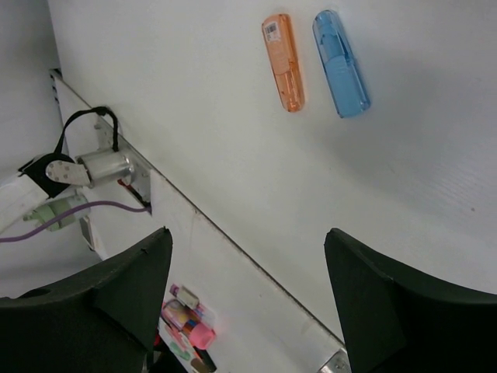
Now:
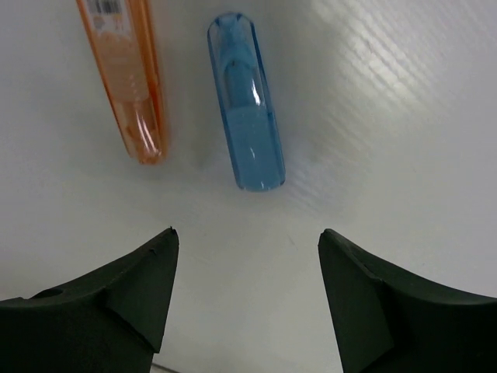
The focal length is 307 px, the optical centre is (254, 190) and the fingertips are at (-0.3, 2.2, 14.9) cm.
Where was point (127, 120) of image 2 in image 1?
[282, 86]
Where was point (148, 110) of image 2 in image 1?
[290, 77]
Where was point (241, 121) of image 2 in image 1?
[332, 68]
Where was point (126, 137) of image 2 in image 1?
[282, 96]
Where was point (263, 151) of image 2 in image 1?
[347, 85]
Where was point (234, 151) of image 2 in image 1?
[332, 91]
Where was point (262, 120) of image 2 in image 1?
[344, 65]
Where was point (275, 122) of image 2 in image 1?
[353, 64]
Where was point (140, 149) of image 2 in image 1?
[289, 102]
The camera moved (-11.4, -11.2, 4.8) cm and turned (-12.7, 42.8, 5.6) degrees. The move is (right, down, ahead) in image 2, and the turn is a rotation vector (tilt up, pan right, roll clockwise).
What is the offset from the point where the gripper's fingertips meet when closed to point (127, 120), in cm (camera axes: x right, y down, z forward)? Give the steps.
In image 1: (282, 86)
Lens distortion: small
Without the rotation = (282, 86) rotated by (12.7, -42.8, -5.6) degrees = (-20, -36)
Shift in y = -36 - 120 = -156 px
Pixels from centre = -36 - 190 = -226 px
Depth = (focal length * move down - pixels from centre * move ahead) / shift = (307 * (-11.2) - (-226) * 4.8) / (-156) = (-3438.4 - (-1084.8)) / (-156) = -2353.6 / (-156) = 15.1 cm
Right of the camera = (x - centre x) * depth / focal length = (127 - 254) * 15.1 / 307 = -6.2 cm
Down from the camera = (y - centre y) * depth / focal length = (120 - 190) * 15.1 / 307 = -3.4 cm
Offset = (right, down, depth) - fingertips = (-6.2, -3.4, 15.1) - (-0.3, 2.2, 14.9) = (-5.9, -5.6, 0.2) cm
Is that point where the fingertips would close? no
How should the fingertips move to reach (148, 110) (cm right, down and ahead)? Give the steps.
In image 1: (290, 77)
Lens distortion: small
Without the rotation = (290, 77) rotated by (12.7, -42.8, -5.6) degrees = (-8, -47)
Shift in y = -47 - 110 = -157 px
Pixels from centre = -47 - 190 = -237 px
Depth = (focal length * move down - pixels from centre * move ahead) / shift = (307 * (-11.2) - (-237) * 4.8) / (-157) = (-3438.4 - (-1137.6)) / (-157) = -2300.8 / (-157) = 14.7 cm
Right of the camera = (x - centre x) * depth / focal length = (148 - 254) * 14.7 / 307 = -5.1 cm
Down from the camera = (y - centre y) * depth / focal length = (110 - 190) * 14.7 / 307 = -3.8 cm
Offset = (right, down, depth) - fingertips = (-5.1, -3.8, 14.7) - (-0.3, 2.2, 14.9) = (-4.8, -6.0, -0.2) cm
Is that point where the fingertips would close? no
